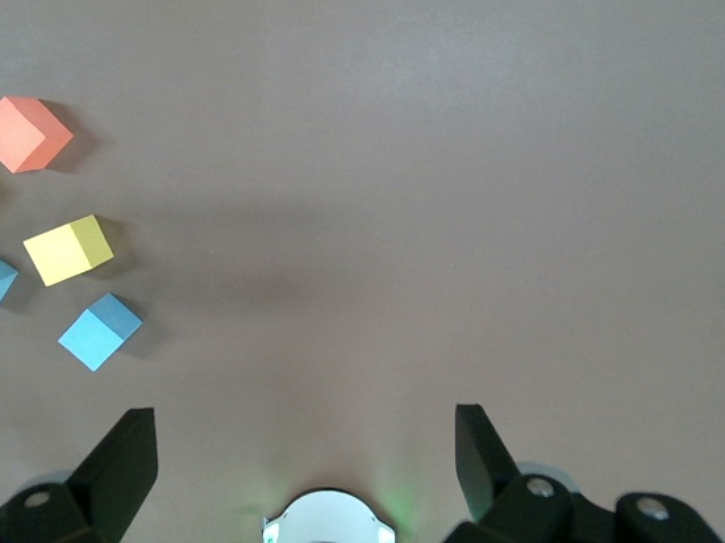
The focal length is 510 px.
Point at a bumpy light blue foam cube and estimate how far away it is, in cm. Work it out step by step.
Pixel: (107, 322)
Endpoints: (82, 313), (116, 347)
Size in pixels = √((116 − 82)² + (347 − 313)²) = 48 px
Real size ≈ 5.9 cm
Distance = focal length × real size / size in pixels = 510 × 5.9 / 48 = 62.7 cm
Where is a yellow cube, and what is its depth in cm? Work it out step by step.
Pixel: (69, 250)
Endpoints: (59, 227), (78, 273)
Size in pixels = √((78 − 59)² + (273 − 227)²) = 50 px
Real size ≈ 5.8 cm
Distance = focal length × real size / size in pixels = 510 × 5.8 / 50 = 59.2 cm
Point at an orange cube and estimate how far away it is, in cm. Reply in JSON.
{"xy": [25, 136], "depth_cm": 57.0}
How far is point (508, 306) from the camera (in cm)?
65.8
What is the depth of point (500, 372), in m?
0.678
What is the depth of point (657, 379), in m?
0.672
